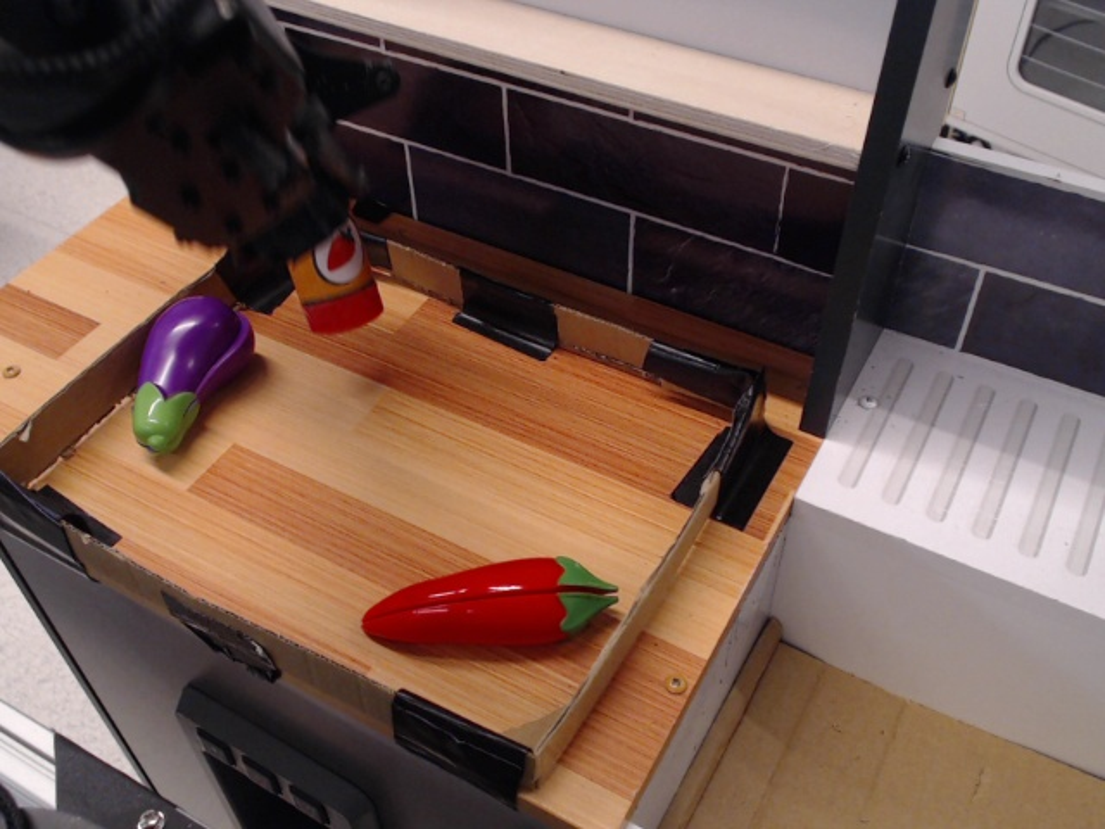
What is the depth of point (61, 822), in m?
0.25
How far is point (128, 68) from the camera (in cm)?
20.2
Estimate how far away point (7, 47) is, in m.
0.18
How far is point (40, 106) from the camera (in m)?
0.20
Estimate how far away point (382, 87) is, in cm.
38.9
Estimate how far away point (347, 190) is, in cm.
33.2
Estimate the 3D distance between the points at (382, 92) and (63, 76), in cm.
20.5
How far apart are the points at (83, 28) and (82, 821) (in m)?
0.18
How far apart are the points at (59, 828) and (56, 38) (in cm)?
18.1
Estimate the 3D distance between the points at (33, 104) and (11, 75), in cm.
0.6
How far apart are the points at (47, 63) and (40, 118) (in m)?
0.02
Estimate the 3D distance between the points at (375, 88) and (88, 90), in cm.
19.9
